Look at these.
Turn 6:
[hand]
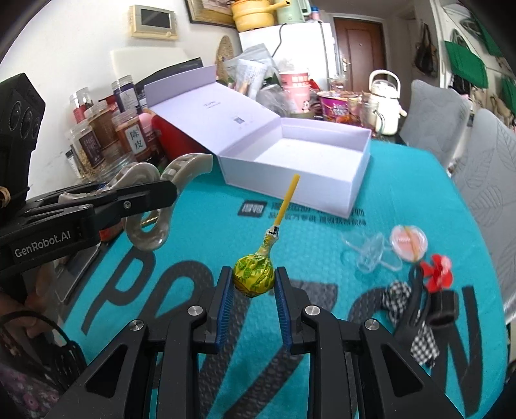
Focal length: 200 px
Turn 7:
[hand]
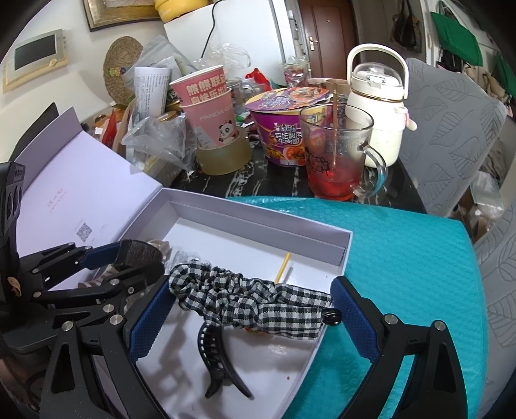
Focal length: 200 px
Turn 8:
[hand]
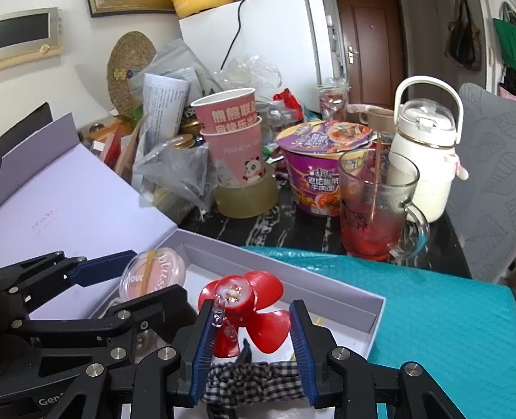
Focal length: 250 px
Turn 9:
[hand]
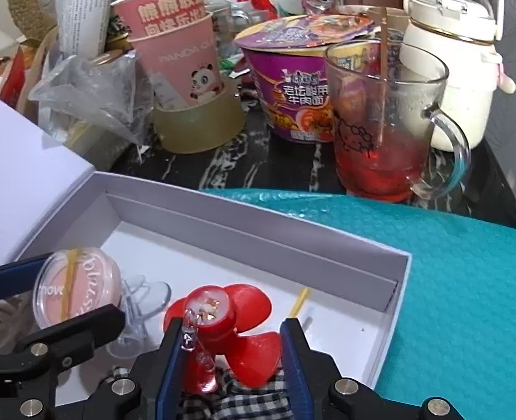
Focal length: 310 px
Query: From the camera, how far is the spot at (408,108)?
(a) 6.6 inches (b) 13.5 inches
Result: a
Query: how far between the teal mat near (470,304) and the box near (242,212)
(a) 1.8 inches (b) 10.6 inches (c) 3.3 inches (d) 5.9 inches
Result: d
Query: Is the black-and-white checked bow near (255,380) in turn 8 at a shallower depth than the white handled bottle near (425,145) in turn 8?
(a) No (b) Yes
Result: b
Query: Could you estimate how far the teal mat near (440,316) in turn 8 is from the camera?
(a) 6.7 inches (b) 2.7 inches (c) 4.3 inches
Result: a
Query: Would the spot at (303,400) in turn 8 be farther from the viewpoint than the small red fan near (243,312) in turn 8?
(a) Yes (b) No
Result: a
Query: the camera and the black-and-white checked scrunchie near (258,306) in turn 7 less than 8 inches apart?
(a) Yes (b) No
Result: a
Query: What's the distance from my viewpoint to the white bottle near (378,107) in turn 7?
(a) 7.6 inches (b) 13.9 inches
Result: a
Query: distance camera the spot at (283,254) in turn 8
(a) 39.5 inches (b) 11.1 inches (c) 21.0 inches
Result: b
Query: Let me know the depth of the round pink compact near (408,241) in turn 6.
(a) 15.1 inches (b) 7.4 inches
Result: b
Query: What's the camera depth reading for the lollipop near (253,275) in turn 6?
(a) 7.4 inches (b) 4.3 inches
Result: b
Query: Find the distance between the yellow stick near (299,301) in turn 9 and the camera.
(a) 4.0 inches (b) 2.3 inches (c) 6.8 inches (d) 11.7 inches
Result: c
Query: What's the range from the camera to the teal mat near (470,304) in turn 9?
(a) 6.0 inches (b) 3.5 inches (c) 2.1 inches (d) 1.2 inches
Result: a
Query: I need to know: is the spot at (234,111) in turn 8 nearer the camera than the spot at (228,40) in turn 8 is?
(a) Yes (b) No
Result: a
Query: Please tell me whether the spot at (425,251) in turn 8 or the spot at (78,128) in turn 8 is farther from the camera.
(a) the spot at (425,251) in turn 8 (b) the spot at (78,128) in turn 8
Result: b
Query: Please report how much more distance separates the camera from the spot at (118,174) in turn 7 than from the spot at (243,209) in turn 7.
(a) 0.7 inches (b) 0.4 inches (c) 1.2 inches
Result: c
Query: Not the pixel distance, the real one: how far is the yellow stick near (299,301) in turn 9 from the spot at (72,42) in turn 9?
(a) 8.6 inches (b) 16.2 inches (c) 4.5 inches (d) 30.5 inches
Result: b
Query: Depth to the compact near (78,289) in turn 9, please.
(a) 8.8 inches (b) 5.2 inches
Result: b
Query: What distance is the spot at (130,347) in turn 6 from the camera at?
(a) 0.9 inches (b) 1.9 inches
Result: b
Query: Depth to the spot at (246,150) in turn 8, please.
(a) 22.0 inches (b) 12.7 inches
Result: b
